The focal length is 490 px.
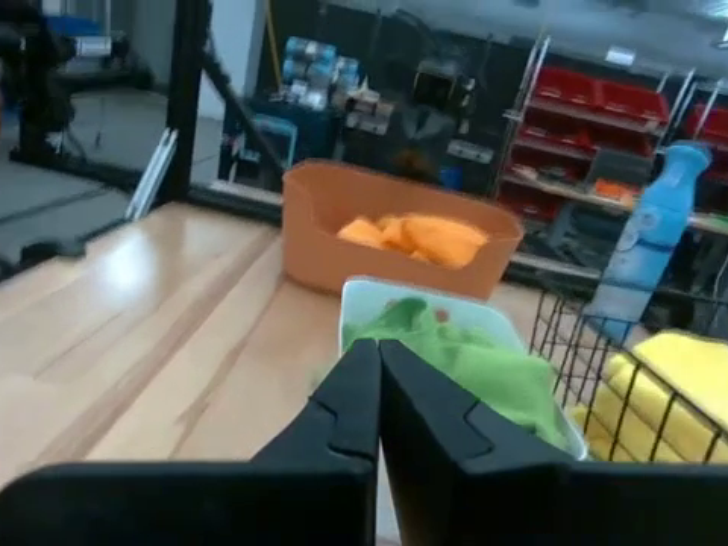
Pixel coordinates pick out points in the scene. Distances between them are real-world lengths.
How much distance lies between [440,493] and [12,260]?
0.54 meters

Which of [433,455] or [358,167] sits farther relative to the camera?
[358,167]

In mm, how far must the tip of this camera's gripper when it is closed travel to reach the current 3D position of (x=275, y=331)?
361

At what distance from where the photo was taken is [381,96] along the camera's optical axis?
0.57 m

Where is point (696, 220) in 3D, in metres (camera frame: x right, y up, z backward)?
(1.821, 0.287, -2.797)

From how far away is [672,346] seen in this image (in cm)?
40.6

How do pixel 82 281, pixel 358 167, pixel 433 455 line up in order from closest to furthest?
pixel 433 455 < pixel 82 281 < pixel 358 167

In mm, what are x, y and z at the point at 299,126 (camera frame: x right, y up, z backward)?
(-344, 772, -2580)

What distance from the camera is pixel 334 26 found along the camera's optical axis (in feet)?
11.10

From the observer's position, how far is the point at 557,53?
12.529 ft

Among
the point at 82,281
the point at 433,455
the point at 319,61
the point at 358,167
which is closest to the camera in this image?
the point at 433,455

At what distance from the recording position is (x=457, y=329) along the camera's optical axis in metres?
0.41

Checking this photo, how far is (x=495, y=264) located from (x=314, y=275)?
7.64 inches

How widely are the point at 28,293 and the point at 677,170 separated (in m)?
0.69

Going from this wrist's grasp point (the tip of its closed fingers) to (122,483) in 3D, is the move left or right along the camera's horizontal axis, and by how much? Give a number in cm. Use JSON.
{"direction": "left", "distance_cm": 2.1}

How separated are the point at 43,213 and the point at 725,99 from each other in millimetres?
4782

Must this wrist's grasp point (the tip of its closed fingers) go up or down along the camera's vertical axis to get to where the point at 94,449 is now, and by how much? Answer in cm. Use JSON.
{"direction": "down", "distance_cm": 8.7}

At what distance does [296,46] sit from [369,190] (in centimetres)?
223.6

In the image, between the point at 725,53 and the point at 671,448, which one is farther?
the point at 725,53

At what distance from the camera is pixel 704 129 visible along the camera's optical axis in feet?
12.39

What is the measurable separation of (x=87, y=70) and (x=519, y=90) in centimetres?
368.4

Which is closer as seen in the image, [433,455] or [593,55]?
[433,455]

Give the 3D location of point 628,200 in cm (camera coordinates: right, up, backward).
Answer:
(147.8, 40.4, -284.3)

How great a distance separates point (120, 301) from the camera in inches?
17.43

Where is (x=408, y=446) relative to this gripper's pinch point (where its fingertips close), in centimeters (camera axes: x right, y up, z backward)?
(0.3, -0.8, 3.2)

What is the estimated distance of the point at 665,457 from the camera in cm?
28.2

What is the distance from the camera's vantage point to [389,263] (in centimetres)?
52.5
